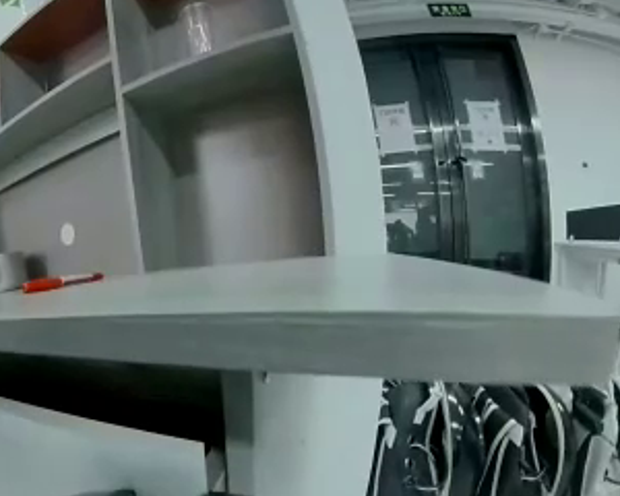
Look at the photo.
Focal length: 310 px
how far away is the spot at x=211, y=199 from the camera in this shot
20.3 inches.

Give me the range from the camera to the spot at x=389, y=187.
123.5 inches.

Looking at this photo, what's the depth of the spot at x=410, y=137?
122.0 inches.

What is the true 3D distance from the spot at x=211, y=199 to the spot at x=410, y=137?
116.2 inches.

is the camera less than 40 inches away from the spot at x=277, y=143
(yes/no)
Yes.

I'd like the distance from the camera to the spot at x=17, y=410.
3.2 inches.

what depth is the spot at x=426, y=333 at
1.9 inches.

